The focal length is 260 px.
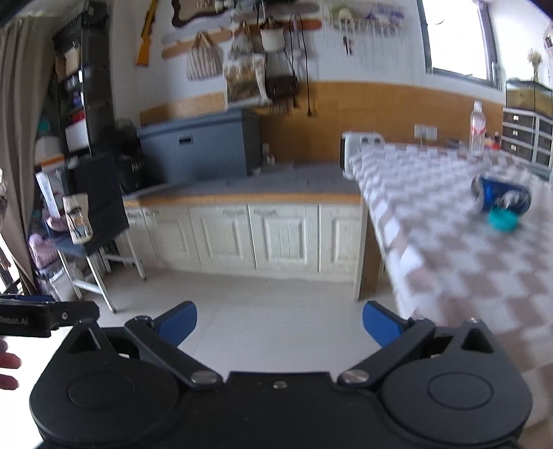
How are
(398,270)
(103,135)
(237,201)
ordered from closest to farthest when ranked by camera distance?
(398,270) → (237,201) → (103,135)

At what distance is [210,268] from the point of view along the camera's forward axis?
151.3 centimetres

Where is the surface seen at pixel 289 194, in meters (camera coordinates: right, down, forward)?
(0.034, -0.208, 1.154)

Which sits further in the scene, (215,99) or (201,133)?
(215,99)

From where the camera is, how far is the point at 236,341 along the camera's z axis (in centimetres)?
106.2

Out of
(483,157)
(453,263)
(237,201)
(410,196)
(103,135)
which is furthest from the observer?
(103,135)

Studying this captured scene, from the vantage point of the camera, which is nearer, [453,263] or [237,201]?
[453,263]

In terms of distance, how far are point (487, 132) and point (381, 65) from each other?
34.80 inches

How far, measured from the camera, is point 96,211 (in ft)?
3.461

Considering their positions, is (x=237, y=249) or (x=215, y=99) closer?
(x=237, y=249)

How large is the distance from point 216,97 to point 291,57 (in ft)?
1.898

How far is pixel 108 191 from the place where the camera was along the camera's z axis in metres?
1.130

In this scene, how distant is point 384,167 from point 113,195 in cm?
131.6

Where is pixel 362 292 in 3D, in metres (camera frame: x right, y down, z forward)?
(0.408, 0.265, 1.257)

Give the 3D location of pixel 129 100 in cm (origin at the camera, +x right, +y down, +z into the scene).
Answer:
(-118.8, -109.2, 153.1)

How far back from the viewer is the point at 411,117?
137.7 cm

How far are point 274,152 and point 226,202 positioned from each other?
622 mm

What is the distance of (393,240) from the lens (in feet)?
0.940

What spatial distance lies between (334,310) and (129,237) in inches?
48.74

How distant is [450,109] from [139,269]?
2.298m

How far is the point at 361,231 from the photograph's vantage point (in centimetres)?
105.6

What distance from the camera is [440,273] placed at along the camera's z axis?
0.657ft

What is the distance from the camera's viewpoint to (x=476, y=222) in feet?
0.939
